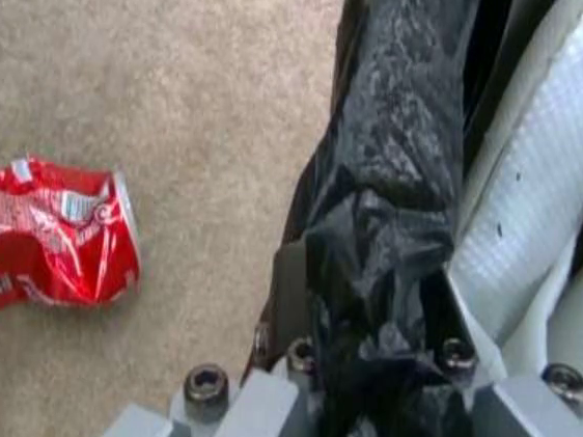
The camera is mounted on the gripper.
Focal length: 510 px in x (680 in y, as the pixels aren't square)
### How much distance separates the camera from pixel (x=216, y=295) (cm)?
35.4 cm.

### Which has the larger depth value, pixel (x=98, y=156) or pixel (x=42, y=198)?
Pixel (x=98, y=156).

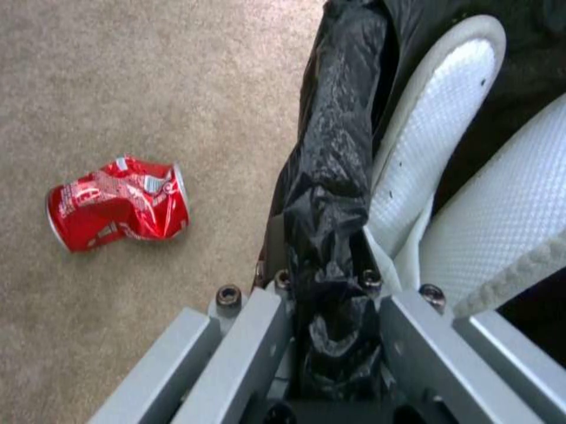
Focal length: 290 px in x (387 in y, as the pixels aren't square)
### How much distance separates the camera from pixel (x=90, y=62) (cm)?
38.7 cm.

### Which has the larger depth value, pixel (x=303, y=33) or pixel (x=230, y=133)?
Pixel (x=303, y=33).

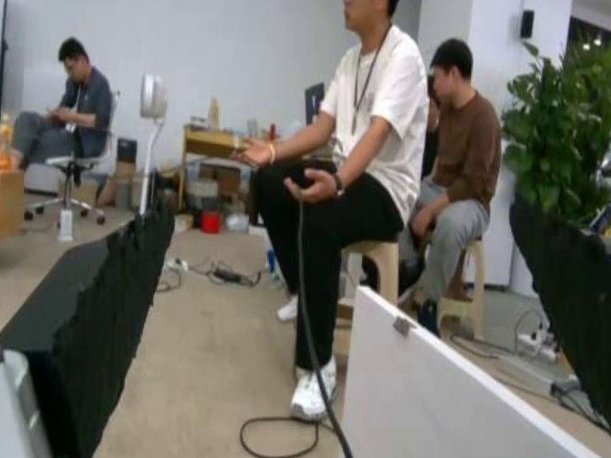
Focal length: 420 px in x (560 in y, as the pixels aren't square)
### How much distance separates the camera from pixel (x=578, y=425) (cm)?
151.9 cm.

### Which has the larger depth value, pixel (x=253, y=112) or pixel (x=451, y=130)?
Pixel (x=253, y=112).

